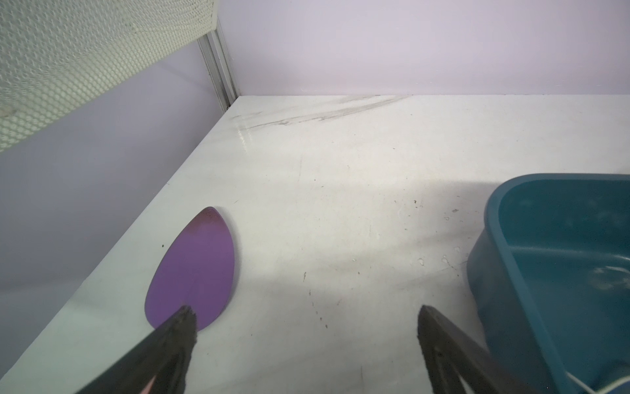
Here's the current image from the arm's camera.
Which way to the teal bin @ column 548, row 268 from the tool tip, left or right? right
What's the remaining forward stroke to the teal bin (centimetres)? about 5.7 centimetres
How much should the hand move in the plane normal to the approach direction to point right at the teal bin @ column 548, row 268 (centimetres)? 17.5 centimetres right, 2.9 centimetres down
